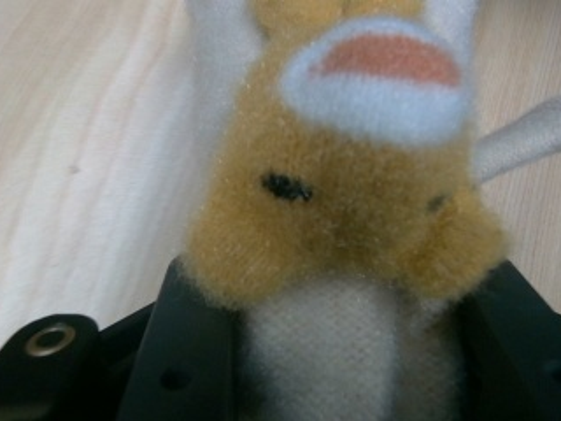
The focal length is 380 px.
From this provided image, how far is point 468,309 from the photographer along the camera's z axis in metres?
0.069

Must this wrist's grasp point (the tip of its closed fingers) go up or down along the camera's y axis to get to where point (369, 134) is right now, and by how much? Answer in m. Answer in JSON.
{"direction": "up", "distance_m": 0.020}

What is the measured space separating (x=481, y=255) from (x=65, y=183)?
0.160 meters

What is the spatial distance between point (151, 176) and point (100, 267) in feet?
0.140

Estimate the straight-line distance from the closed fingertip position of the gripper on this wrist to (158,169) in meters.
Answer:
0.089

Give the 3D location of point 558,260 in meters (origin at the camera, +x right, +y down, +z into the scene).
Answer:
(0.126, 0.023, 0.168)

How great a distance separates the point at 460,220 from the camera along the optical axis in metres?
0.069

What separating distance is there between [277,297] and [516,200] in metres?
0.152

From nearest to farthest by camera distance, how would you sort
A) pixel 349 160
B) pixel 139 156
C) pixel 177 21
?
1. pixel 349 160
2. pixel 139 156
3. pixel 177 21

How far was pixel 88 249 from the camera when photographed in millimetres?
156

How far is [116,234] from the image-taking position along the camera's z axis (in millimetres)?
158

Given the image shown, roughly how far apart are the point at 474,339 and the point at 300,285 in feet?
0.106

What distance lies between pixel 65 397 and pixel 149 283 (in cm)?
10.2

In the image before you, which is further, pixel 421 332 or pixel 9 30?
pixel 9 30

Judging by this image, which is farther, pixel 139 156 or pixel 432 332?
pixel 139 156

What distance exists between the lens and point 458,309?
7.2 cm

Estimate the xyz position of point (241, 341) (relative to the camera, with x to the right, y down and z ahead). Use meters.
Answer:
(-0.007, 0.025, 0.073)

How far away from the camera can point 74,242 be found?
156 millimetres

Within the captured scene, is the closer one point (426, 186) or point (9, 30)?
point (426, 186)

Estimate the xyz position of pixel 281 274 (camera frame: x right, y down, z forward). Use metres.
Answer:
(0.000, 0.012, 0.071)

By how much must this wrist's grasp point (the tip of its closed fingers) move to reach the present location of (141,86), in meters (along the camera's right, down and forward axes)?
(-0.077, -0.065, 0.065)

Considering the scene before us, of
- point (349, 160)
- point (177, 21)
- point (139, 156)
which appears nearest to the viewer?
point (349, 160)

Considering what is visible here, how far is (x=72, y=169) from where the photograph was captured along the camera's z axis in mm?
165

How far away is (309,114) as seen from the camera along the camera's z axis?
0.204 ft

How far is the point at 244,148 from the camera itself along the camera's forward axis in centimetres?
6.7

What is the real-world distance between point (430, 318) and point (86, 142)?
0.157m

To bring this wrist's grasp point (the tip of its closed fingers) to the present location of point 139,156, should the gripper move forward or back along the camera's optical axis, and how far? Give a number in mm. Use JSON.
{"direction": "forward", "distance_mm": 55}
